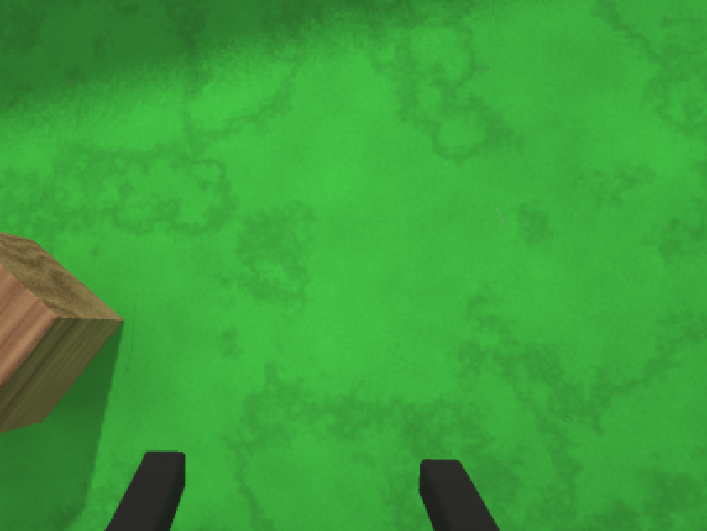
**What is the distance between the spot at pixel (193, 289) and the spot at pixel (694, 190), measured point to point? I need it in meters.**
0.143

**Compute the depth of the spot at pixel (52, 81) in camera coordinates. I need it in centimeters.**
19.1

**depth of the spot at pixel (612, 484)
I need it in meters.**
0.172

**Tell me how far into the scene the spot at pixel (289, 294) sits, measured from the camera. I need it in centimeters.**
18.0

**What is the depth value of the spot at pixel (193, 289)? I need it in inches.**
7.1

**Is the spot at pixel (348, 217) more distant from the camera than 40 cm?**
no

